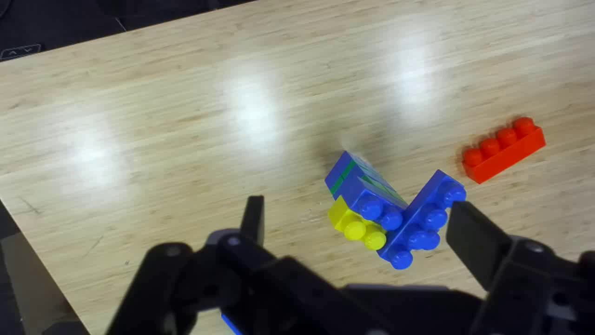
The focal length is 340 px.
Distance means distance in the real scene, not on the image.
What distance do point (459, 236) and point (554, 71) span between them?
1.923 feet

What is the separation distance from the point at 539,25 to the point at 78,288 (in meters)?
0.871

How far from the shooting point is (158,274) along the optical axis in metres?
0.096

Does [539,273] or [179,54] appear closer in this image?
[539,273]

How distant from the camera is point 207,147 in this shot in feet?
1.718

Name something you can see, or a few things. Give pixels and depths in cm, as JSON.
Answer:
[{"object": "building blocks", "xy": [391, 216], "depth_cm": 39.8}]

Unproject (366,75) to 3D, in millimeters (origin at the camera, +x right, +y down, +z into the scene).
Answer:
(106, -143, 521)

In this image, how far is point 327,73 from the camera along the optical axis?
1.674 ft

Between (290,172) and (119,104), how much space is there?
0.270 meters

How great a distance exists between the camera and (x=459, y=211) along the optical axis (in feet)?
0.495

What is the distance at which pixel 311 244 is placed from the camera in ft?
2.050

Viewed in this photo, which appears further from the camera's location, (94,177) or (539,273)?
(94,177)

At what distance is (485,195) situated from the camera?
2.135 ft

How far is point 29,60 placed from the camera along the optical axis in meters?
0.440

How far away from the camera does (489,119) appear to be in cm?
58.8

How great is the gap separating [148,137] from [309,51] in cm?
26.9

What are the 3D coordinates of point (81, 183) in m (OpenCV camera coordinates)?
(-0.325, 0.021, 0.514)

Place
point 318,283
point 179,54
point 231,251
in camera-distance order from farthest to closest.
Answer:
point 179,54, point 231,251, point 318,283
